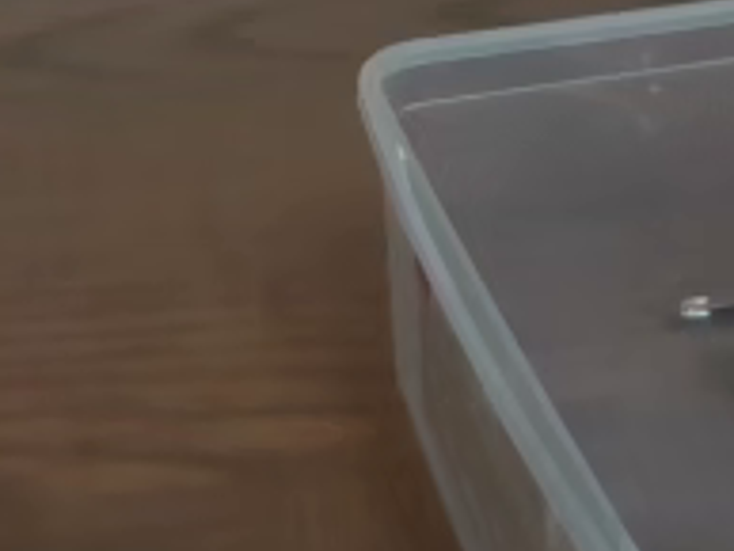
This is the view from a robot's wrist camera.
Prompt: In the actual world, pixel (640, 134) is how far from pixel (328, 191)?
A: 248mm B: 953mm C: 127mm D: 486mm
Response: C

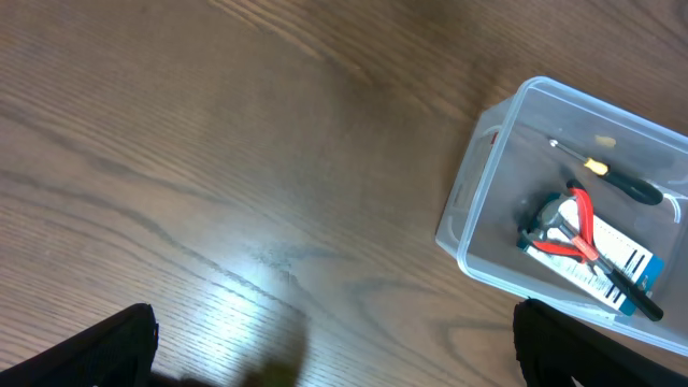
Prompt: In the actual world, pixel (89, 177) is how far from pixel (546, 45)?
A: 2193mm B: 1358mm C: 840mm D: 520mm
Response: D

